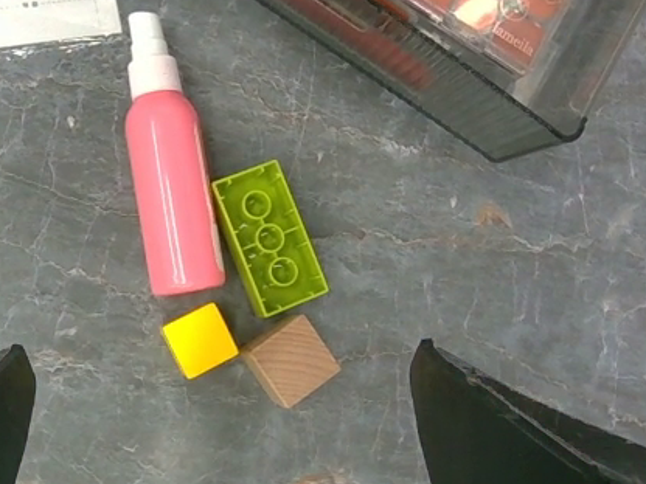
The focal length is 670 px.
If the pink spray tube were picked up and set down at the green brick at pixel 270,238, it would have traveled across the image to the right.
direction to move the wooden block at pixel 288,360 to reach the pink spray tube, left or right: left
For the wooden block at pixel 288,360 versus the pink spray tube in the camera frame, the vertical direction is down.
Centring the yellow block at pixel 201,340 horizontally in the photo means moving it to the right.
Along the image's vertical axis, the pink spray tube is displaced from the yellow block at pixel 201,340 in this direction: up.
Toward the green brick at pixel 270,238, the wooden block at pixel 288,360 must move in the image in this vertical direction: up.
